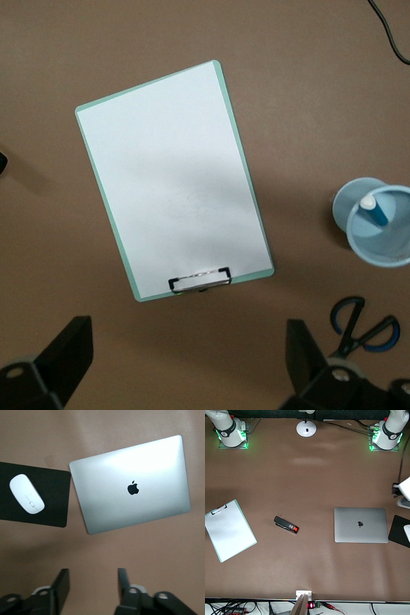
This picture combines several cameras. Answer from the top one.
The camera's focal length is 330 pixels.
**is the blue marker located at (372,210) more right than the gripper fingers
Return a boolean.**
True

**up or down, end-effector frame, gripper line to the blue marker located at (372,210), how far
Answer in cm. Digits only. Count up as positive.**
3.4

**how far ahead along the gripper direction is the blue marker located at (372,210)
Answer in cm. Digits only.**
18.8

